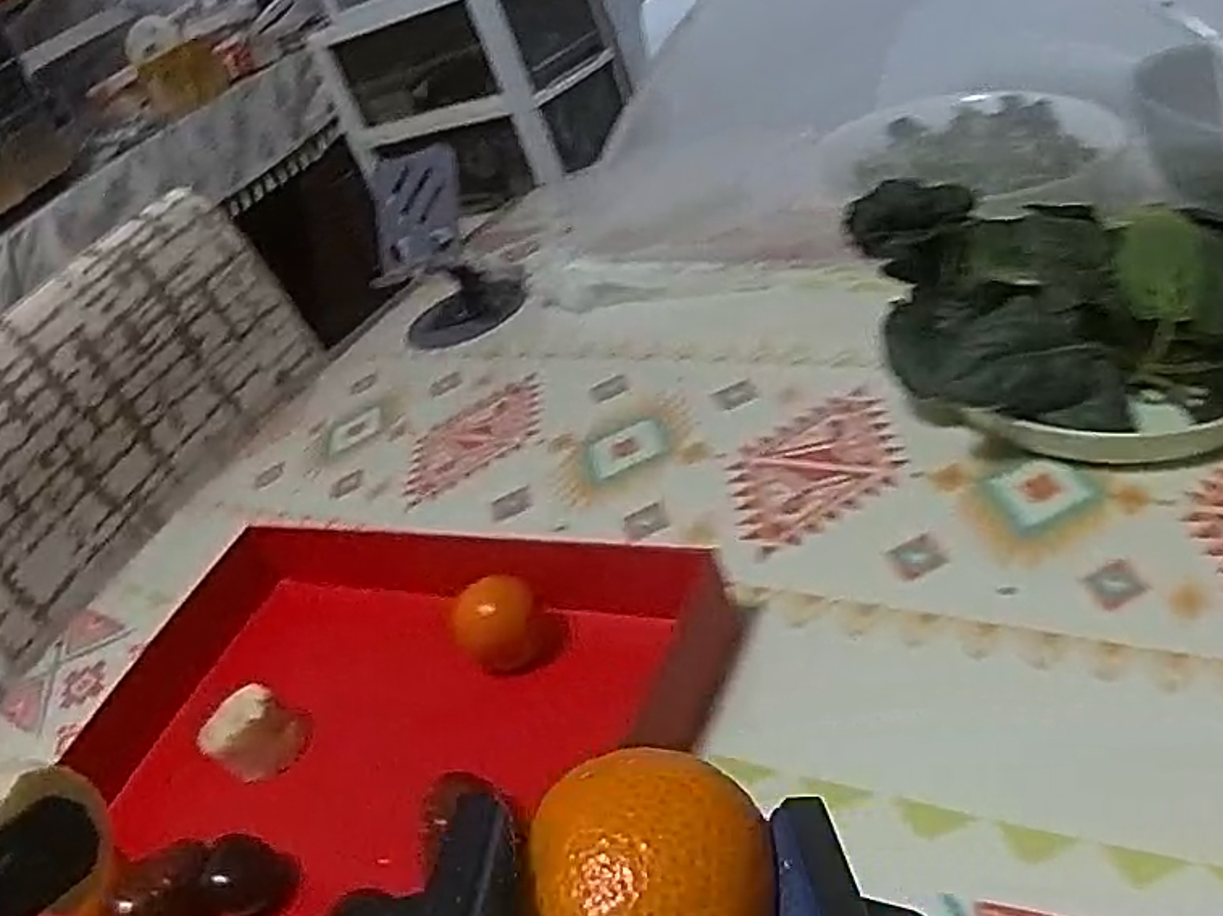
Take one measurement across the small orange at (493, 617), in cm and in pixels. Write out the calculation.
Real size: about 3.4 cm
Edges: (475, 581), (520, 670)
Size in pixels = sqrt((520 - 475)^2 + (670 - 581)^2) = 100 px
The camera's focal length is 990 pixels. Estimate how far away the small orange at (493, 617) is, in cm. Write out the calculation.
Depth = focal length * real size / size in pixels = 990 * 3.4 / 100 = 33.7 cm
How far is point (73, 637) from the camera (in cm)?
47.1
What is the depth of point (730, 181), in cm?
51.4
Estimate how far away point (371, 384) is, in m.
0.571
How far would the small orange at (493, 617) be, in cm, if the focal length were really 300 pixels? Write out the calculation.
Depth = focal length * real size / size in pixels = 300 * 3.4 / 100 = 10.2 cm
